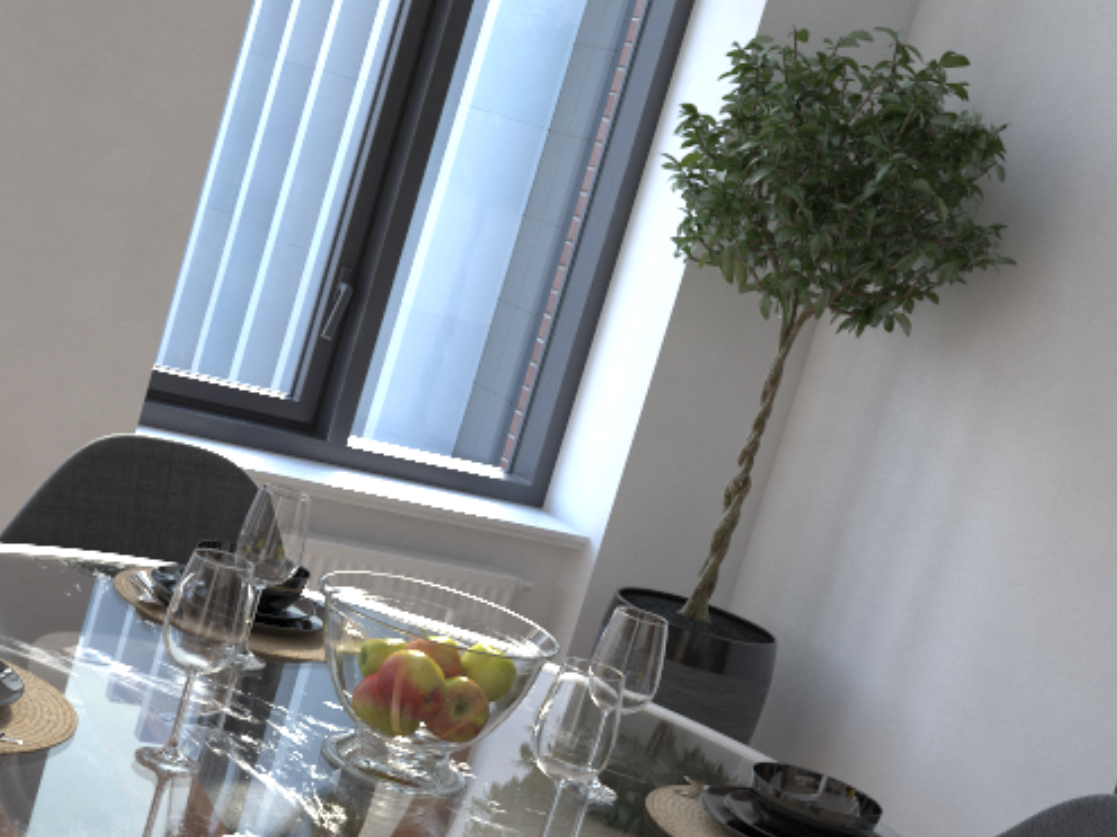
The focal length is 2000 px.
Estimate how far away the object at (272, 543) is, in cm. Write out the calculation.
Edges: (286, 485), (259, 588)
Physical span ≈ 13.2 cm
Span in pixels = sqrt((286 - 259)^2 + (588 - 485)^2) = 106 px
Distance from the camera = focal length * physical span / span in pixels = 2000 * 13.2 / 106 = 249.1 cm
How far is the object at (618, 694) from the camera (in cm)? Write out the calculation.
Edges: (651, 611), (589, 798)
Physical span ≈ 23.2 cm
Span in pixels = sqrt((651 - 589)^2 + (798 - 611)^2) = 197 px
Distance from the camera = focal length * physical span / span in pixels = 2000 * 23.2 / 197 = 235.5 cm
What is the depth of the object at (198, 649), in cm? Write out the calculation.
Edges: (228, 552), (155, 768)
Physical span ≈ 23.1 cm
Span in pixels = sqrt((228 - 155)^2 + (768 - 552)^2) = 228 px
Distance from the camera = focal length * physical span / span in pixels = 2000 * 23.1 / 228 = 202.6 cm
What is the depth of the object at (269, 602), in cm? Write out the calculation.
Edges: (152, 569), (315, 604)
Physical span ≈ 22.8 cm
Span in pixels = sqrt((315 - 152)^2 + (604 - 569)^2) = 167 px
Distance from the camera = focal length * physical span / span in pixels = 2000 * 22.8 / 167 = 273.1 cm
